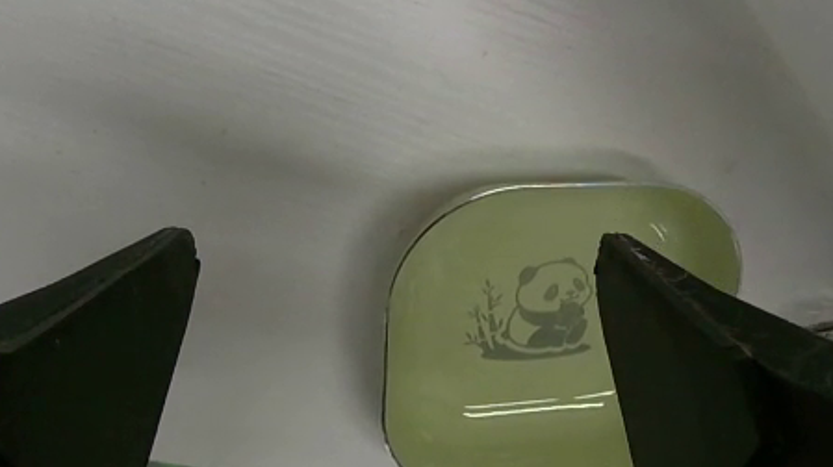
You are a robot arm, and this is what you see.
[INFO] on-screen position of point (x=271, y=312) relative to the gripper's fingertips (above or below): Below.
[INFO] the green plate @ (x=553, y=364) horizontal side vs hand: Right.
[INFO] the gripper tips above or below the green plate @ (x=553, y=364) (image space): Above.
